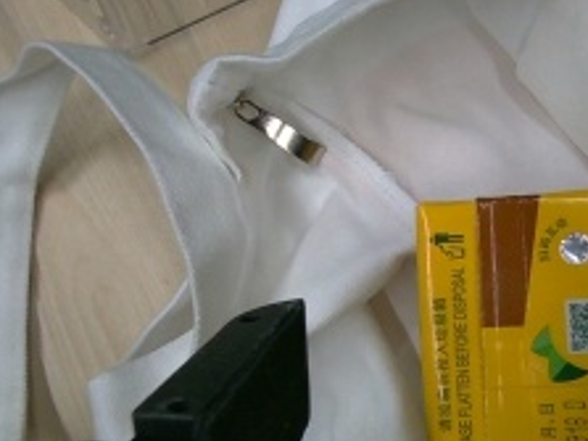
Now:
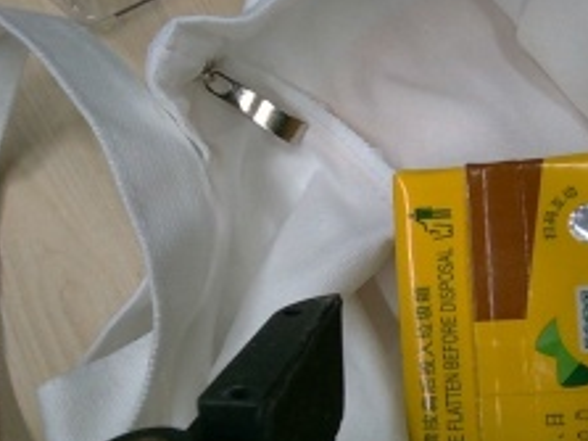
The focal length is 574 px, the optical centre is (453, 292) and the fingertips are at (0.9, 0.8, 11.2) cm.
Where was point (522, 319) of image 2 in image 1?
[520, 326]
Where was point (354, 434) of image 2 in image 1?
[365, 427]
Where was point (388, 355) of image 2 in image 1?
[396, 356]
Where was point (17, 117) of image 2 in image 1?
[56, 135]
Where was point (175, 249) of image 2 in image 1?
[213, 260]
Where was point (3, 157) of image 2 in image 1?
[44, 171]
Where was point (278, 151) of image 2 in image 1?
[298, 171]
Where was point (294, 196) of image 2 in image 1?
[312, 212]
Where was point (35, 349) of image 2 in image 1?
[69, 348]
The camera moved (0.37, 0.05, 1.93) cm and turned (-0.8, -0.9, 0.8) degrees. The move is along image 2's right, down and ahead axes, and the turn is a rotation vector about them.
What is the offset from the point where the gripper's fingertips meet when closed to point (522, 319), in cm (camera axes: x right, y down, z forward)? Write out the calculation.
Match in image 1: (520, 326)
Lens distortion: small
With the camera's turn undone = (520, 326) rotated by (0.8, 0.9, -0.8) degrees = (530, 317)
Parallax in x = 530 - 522 = 8 px, too small to triangulate
Depth ≈ 8.6 cm
Right of the camera = (x - centre x) × depth / focal length = (522 - 453) × 8.6 / 574 = 1.0 cm
Down from the camera = (y - centre y) × depth / focal length = (319 - 292) × 8.6 / 574 = 0.4 cm
From the fingertips = (right, down, depth) - fingertips = (1.0, 0.4, 8.6) - (0.9, 0.8, 11.2) = (0.1, -0.4, -2.6) cm
Would the fingertips close on that exact spot? maybe
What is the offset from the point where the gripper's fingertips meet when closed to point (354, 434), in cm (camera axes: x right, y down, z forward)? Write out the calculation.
Match in image 1: (365, 427)
Lens distortion: small
With the camera's turn undone = (365, 427) rotated by (0.8, 0.9, -0.8) degrees = (376, 419)
Parallax in x = 376 - 354 = 22 px
Pixels from centre = 376 - 453 = -77 px
Depth = (focal length × move right - pixels from centre × move ahead) / parallax = (574 × 0.37 - (-77) × 1.93) / 22 = (212.38 - (-148.61)) / 22 = 360.99 / 22 = 16.4 cm
Right of the camera = (x - centre x) × depth / focal length = (354 - 453) × 16.4 / 574 = -2.8 cm
Down from the camera = (y - centre y) × depth / focal length = (434 - 292) × 16.4 / 574 = 4.1 cm
From the fingertips = (right, down, depth) - fingertips = (-2.8, 4.1, 16.4) - (0.9, 0.8, 11.2) = (-3.7, 3.3, 5.2) cm
Would the fingertips close on that exact spot? no
